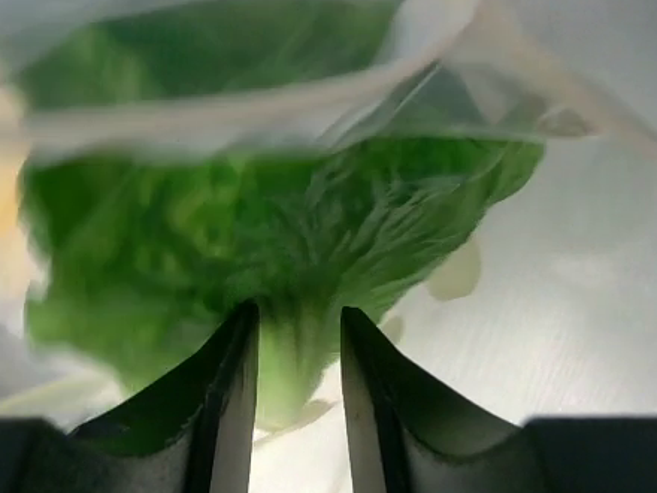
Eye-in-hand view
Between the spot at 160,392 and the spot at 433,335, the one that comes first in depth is the spot at 160,392.
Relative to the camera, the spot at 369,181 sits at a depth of 15.2 cm.
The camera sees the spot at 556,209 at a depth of 23.6 cm.
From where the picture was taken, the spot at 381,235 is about 15.8 cm away.
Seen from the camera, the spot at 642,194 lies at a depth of 22.2 cm.
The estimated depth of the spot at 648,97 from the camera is 21.7 cm.
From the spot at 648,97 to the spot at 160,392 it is 20.6 cm.
